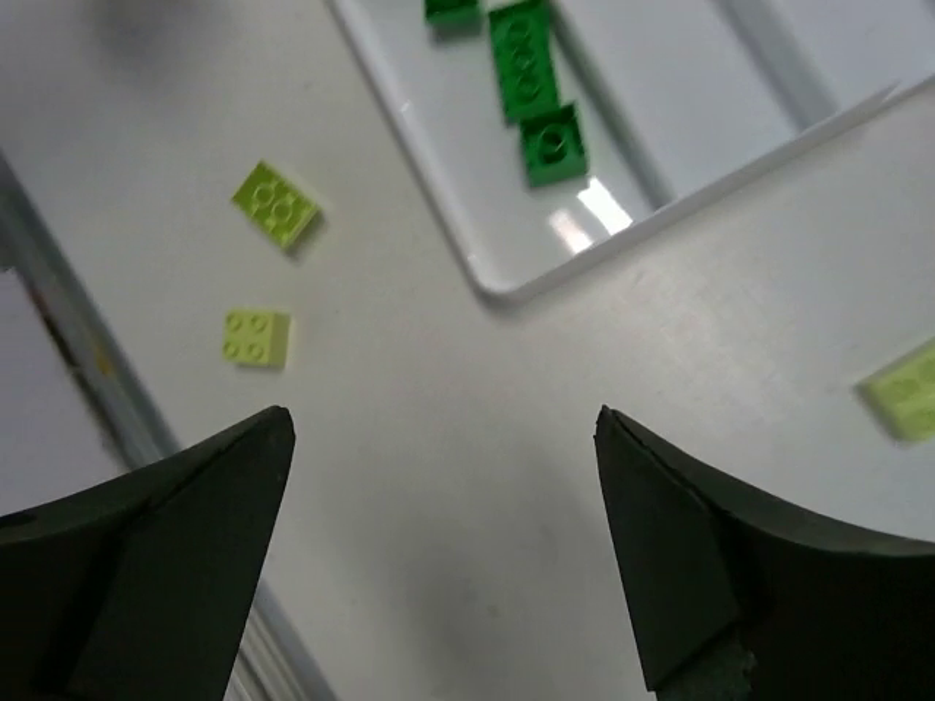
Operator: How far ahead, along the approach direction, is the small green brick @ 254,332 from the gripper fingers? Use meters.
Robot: 0.138
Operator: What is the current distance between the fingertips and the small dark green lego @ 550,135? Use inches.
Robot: 8.0
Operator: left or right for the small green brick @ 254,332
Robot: left
